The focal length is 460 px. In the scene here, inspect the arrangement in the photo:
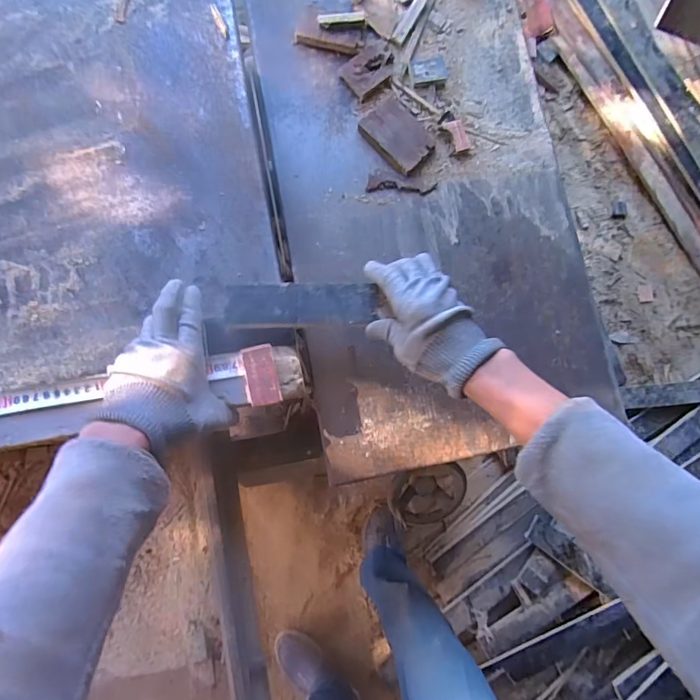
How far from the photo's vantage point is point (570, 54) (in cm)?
140.8

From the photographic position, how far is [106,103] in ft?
1.870

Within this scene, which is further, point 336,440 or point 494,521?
point 494,521

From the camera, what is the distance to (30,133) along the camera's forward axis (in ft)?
1.821

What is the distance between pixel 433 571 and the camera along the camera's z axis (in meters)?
1.198

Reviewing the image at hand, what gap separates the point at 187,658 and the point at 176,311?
16.83 inches

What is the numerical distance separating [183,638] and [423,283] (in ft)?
1.710

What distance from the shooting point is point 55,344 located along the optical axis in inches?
20.94

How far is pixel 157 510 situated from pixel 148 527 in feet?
0.047

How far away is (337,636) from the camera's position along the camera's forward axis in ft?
3.963

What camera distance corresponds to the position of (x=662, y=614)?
0.297 m

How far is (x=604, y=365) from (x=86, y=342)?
64.5 centimetres

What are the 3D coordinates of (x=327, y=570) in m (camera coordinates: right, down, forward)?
(-0.056, 0.555, 1.161)

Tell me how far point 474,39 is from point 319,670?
136.0cm

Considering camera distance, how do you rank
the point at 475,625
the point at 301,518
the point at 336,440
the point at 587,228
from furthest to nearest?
the point at 587,228 > the point at 475,625 > the point at 301,518 > the point at 336,440

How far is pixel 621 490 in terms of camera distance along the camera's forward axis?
0.326 metres

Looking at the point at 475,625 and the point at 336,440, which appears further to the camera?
the point at 475,625

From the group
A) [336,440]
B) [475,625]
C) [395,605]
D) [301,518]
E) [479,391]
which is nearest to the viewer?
[479,391]

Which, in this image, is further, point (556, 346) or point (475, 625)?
point (475, 625)

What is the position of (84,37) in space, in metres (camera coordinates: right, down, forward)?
(-0.331, -0.391, 0.574)

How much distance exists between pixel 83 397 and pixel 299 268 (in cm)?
27.6

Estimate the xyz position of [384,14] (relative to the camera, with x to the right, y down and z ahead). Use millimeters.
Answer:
(46, -452, 620)

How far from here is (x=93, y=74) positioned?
57.2 centimetres
